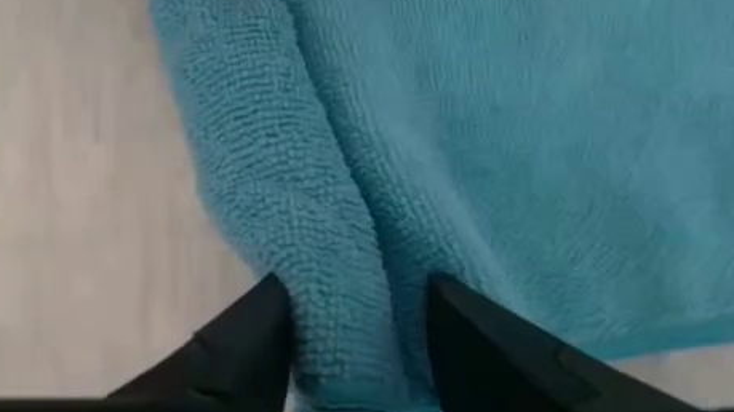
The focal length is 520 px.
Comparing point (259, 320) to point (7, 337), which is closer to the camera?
point (259, 320)

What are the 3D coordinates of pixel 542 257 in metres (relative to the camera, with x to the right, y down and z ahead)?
(0.042, 0.012, 0.130)

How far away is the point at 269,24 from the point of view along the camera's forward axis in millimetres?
118

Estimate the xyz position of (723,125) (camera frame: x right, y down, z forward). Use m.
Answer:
(0.084, -0.019, 0.132)

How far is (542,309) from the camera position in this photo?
129 mm

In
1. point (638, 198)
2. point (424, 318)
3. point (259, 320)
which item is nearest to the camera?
point (259, 320)

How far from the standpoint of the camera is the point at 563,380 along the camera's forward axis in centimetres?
6.6

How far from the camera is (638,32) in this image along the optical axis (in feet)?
0.445

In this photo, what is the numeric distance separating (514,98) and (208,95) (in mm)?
75

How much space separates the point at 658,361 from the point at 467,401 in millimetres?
68

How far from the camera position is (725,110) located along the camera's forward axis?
13.3 cm

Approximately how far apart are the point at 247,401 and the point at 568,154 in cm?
10.2

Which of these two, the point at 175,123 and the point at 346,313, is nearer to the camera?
the point at 346,313

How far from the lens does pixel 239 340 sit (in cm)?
7.1

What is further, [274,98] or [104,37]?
[104,37]

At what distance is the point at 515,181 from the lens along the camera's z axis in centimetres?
13.3

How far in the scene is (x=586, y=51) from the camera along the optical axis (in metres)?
0.136

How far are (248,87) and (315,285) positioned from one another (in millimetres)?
46

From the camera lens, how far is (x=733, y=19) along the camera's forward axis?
13.4 cm

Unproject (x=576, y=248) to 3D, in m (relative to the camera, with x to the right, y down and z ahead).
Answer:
(0.050, 0.010, 0.130)

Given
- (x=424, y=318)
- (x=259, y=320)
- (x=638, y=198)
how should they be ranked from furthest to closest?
(x=638, y=198) > (x=424, y=318) > (x=259, y=320)

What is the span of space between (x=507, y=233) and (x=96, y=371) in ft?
0.389

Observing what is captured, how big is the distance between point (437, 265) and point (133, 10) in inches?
4.69
